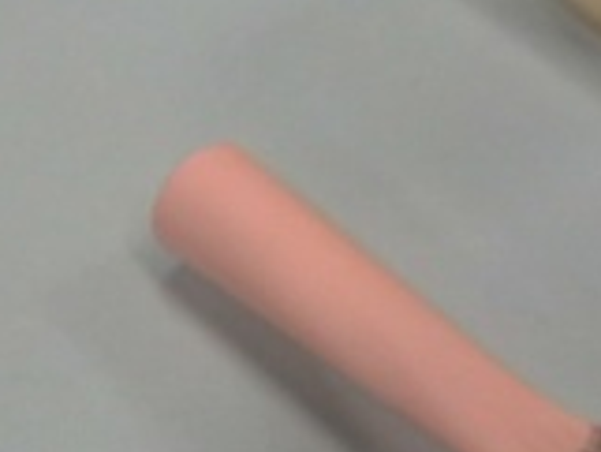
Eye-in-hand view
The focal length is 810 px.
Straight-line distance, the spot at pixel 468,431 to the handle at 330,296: 0.037 metres.
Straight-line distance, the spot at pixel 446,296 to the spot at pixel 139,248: 0.078 metres.
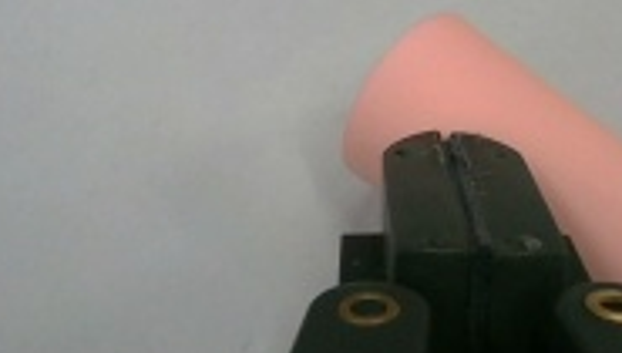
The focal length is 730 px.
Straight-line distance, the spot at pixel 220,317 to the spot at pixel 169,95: 0.047 metres.
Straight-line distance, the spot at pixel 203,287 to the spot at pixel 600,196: 0.067 metres.
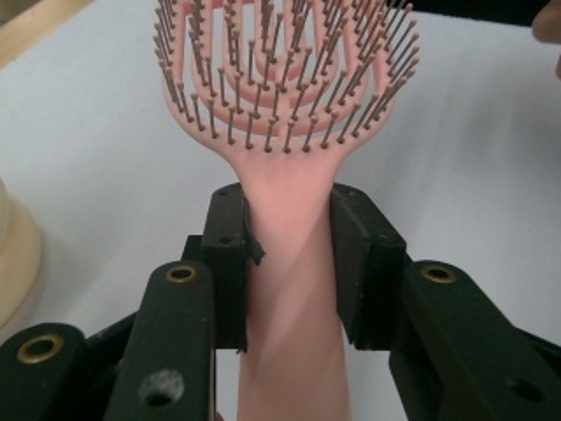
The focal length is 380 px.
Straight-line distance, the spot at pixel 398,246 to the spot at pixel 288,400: 0.047 metres.
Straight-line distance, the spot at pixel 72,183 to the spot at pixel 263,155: 0.203 metres.
